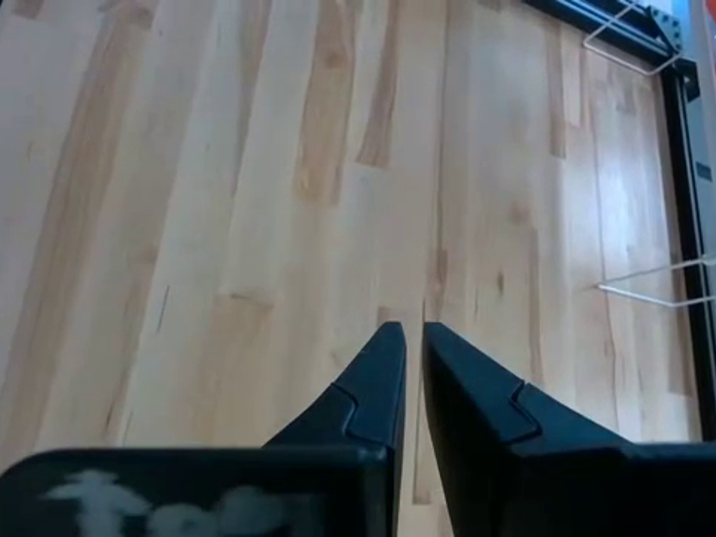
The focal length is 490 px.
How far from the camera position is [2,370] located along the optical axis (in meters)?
0.310

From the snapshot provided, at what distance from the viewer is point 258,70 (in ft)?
1.407

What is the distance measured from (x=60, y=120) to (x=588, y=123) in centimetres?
55.0

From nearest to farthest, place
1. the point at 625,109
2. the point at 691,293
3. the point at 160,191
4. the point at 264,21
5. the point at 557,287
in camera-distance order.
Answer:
the point at 160,191
the point at 264,21
the point at 557,287
the point at 691,293
the point at 625,109

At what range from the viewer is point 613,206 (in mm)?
559

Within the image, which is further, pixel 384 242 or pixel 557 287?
pixel 557 287

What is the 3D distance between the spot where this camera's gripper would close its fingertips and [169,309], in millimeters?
289

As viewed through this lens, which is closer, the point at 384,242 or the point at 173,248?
the point at 173,248

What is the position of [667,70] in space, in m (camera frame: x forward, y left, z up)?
(0.655, -0.434, 0.277)

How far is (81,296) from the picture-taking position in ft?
1.102

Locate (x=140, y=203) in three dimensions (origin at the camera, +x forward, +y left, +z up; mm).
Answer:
(365, 160, 48)

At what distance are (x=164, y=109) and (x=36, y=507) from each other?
40.1 cm

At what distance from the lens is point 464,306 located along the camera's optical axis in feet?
1.471

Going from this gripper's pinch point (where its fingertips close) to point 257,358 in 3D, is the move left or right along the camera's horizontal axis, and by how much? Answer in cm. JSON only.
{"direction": "left", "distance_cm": 9.0}

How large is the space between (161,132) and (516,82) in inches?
15.33

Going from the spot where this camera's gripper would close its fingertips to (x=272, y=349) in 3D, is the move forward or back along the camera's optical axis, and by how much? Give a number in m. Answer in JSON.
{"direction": "forward", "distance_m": 0.266}

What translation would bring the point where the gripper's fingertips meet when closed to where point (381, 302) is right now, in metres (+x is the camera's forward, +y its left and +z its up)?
(0.309, -0.005, -0.011)

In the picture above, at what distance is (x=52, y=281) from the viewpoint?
1.090ft

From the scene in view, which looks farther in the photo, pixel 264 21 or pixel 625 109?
pixel 625 109

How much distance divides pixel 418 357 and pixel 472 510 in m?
0.349

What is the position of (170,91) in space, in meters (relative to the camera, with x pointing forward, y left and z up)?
(0.395, 0.150, 0.142)

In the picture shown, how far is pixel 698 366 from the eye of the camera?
542 millimetres

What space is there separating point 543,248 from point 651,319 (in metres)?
0.164

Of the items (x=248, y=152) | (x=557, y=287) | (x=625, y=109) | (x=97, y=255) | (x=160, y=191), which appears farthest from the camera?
(x=625, y=109)

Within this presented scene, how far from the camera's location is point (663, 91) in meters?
0.656

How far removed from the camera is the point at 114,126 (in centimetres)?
37.2

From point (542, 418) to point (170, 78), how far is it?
0.416 m
